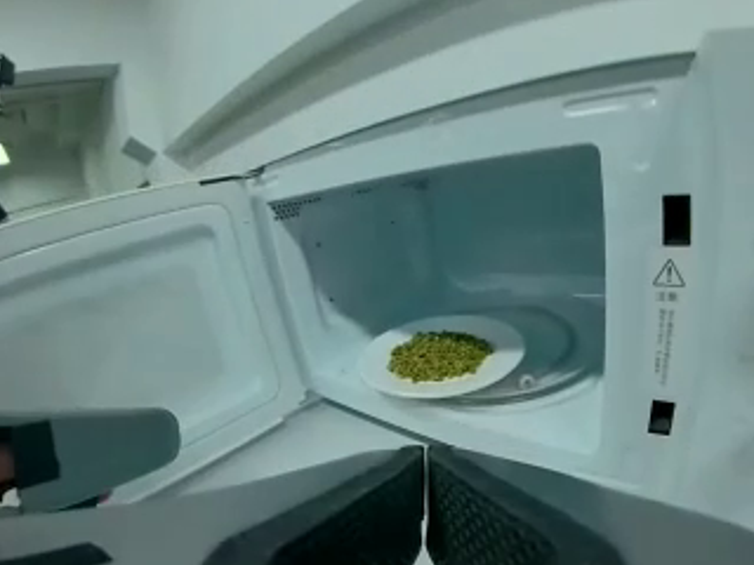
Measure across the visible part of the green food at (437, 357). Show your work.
Real span ~ 8.8 cm
Opposite edges: (389, 357), (486, 357)
Apparent span = 486 - 389 = 97 px
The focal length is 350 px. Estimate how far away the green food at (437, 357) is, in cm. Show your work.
Distance = focal length * real span / apparent span = 350 * 8.8 / 97 = 31.8 cm
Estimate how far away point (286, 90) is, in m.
1.321
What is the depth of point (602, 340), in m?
0.321
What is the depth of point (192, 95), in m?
1.541
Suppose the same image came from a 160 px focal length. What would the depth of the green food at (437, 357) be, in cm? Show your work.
Distance = focal length * real span / apparent span = 160 * 8.8 / 97 = 14.5 cm
